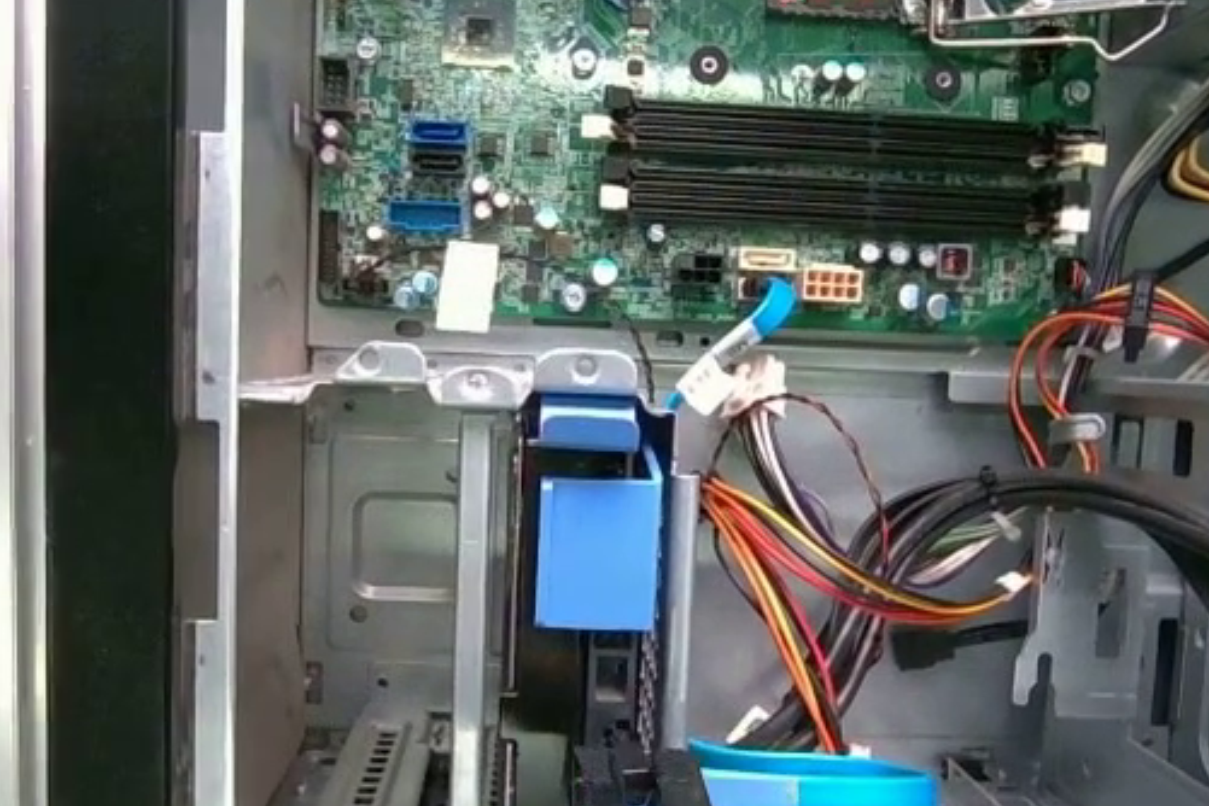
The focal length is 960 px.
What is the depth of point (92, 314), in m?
0.141
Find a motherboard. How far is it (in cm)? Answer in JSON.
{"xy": [635, 61], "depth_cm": 29.2}
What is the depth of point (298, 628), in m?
0.302
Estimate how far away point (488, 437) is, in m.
0.164
